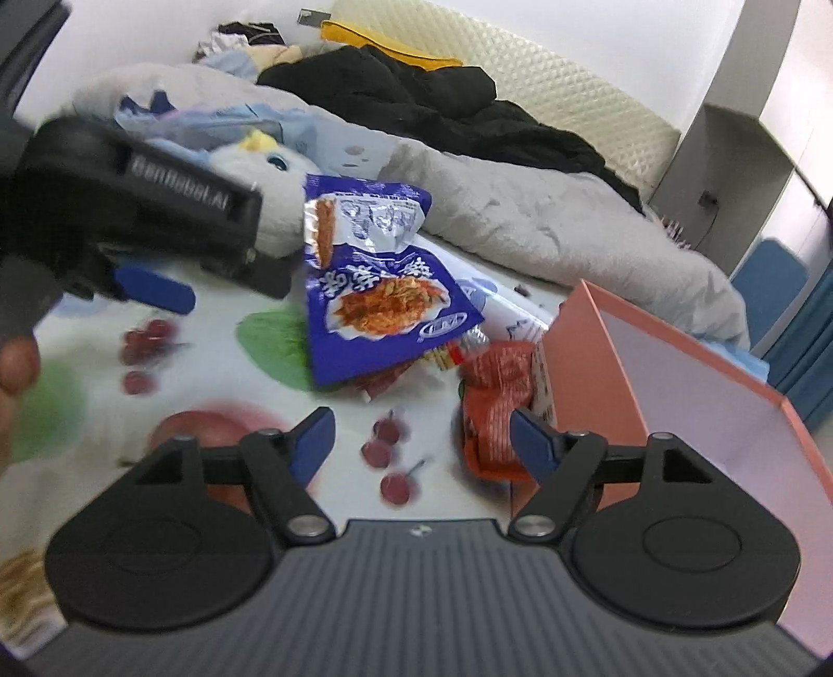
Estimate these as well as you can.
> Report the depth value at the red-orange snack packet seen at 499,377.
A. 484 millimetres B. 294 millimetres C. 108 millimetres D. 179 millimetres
B.
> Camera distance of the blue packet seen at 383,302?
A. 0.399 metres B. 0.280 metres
B.
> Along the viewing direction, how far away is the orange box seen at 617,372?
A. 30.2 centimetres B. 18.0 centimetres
B.
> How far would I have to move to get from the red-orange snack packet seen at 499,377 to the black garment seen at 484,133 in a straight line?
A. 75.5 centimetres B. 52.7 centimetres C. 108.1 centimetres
B.
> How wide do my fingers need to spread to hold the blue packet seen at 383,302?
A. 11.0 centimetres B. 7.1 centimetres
A.
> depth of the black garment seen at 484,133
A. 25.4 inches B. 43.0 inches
A.
